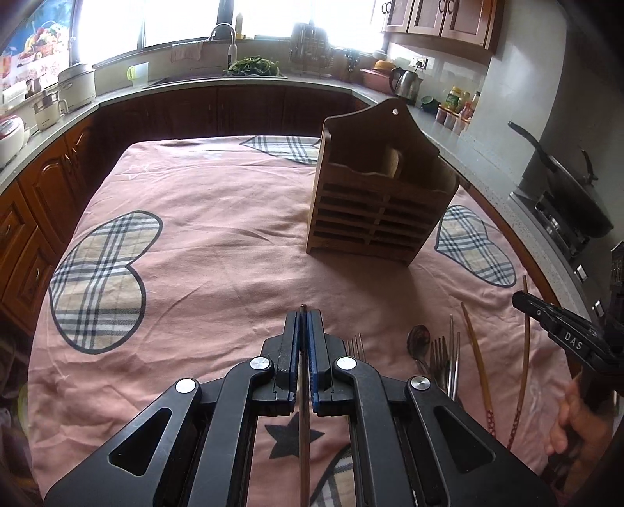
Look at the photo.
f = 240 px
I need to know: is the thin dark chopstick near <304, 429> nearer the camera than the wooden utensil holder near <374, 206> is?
Yep
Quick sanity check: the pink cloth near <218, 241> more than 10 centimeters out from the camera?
Yep
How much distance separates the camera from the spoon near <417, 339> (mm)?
About 211 millimeters.
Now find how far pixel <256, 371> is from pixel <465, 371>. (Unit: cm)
~25.3 centimeters
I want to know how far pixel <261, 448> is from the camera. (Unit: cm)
The depth is 13.9 centimeters.
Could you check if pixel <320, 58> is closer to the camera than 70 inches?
Yep
